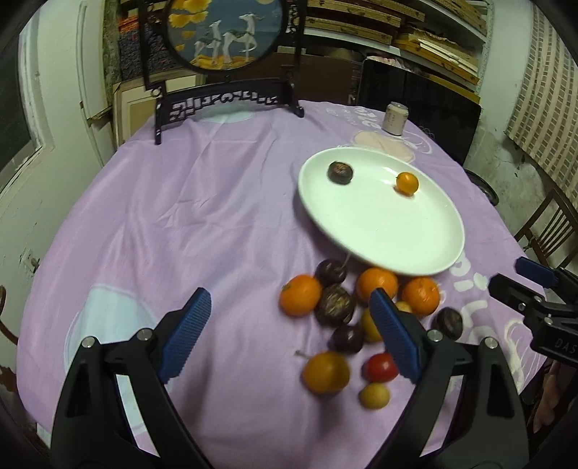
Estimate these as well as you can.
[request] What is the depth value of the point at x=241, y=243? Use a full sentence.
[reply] The depth at the point at x=241, y=243 is 0.240 m.
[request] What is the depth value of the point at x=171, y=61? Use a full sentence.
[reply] The depth at the point at x=171, y=61 is 0.907 m.
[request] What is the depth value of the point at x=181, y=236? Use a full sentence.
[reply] The depth at the point at x=181, y=236 is 0.238 m.
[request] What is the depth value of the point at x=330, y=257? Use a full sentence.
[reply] The depth at the point at x=330, y=257 is 0.239 m.
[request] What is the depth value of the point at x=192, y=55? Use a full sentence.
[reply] The depth at the point at x=192, y=55 is 0.348 m.
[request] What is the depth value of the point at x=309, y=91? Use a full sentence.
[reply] The depth at the point at x=309, y=91 is 1.059 m.
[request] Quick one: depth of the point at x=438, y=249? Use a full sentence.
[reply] The point at x=438, y=249 has a depth from the camera of 0.251 m.
